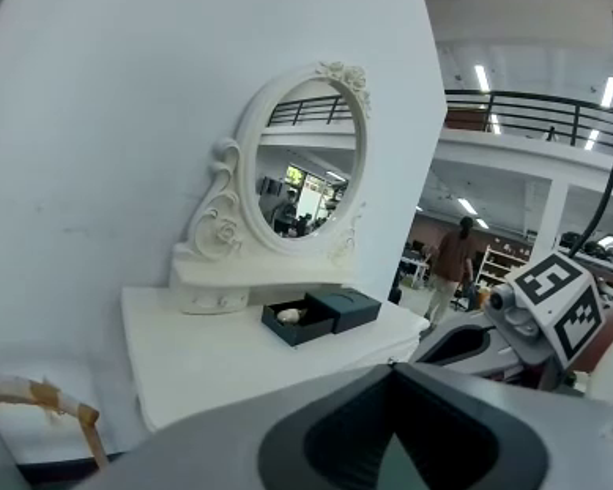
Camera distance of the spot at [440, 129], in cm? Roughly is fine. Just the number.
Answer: 145
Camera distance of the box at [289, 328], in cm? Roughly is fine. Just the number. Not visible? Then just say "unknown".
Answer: 59
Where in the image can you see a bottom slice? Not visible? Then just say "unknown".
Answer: unknown
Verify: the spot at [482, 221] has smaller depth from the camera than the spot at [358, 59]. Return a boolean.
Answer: false
